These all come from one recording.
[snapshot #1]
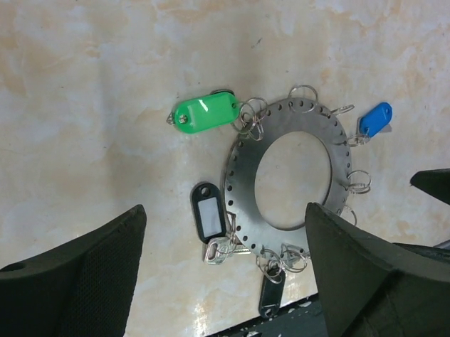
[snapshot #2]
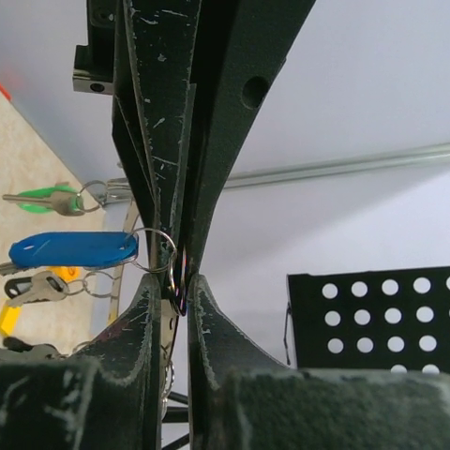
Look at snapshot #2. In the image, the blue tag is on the left.
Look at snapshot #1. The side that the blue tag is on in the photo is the right.
